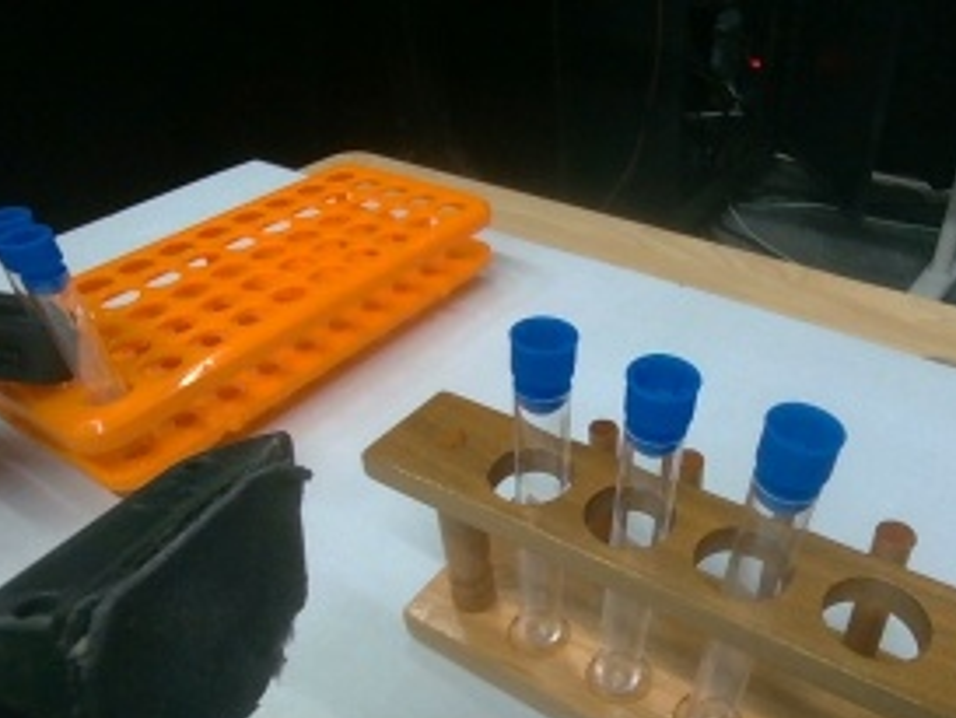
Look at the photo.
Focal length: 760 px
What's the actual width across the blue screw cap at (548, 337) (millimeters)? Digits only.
14

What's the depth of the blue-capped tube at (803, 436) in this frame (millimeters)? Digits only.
154

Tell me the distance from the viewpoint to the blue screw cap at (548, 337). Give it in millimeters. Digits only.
184

